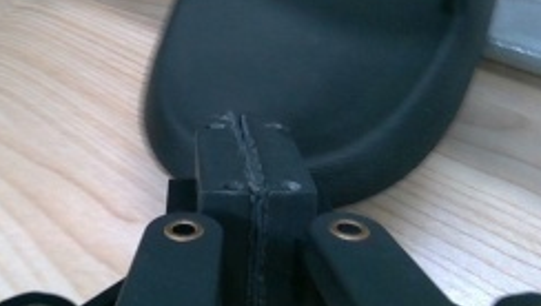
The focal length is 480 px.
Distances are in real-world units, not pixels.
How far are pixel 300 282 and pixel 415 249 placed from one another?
7.3 cm

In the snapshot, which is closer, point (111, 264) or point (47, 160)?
point (111, 264)

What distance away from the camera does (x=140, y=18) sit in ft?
0.688

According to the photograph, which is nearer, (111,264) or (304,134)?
(304,134)

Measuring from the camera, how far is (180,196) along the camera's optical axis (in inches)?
3.63

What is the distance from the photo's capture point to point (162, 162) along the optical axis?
151 mm

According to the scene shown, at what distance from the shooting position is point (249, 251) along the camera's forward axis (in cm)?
8.1

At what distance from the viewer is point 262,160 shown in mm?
88

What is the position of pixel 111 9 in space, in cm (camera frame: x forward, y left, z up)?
(21.5, 7.4, 6.7)

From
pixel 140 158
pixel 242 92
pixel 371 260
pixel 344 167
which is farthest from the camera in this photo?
pixel 140 158

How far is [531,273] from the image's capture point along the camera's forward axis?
0.457 ft

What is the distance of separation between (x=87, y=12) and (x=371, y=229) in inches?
7.51

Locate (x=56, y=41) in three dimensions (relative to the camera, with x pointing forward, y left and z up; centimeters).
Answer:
(21.1, 10.0, 5.2)

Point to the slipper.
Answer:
(349, 7)

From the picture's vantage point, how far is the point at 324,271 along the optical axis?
0.229 ft

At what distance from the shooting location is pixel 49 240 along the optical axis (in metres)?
0.161

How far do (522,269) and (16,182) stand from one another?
0.551 ft
